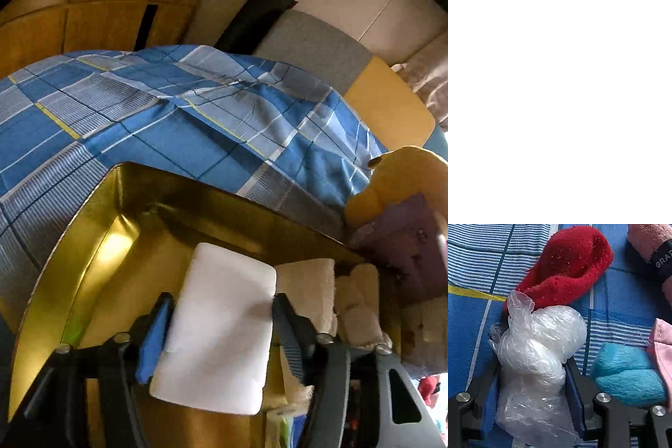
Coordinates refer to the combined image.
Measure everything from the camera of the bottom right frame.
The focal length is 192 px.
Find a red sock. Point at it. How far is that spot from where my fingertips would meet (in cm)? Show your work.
Where the fingertips would meet: at (534, 362), depth ≈ 12.9 cm
Red sock: at (568, 267), depth ≈ 12.5 cm
Forward = object depth − fingertip depth = 12.5 − 12.9 = -0.4 cm
Right of the fingertips ≈ 2.3 cm
Down from the fingertips ≈ -6.5 cm
Distance = √(forward² + right² + down²) = √((-0.4)² + 2.3² + (-6.5)²) = 6.9 cm
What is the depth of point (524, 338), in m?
0.09
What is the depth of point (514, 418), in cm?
8.3
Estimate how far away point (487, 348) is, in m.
0.13
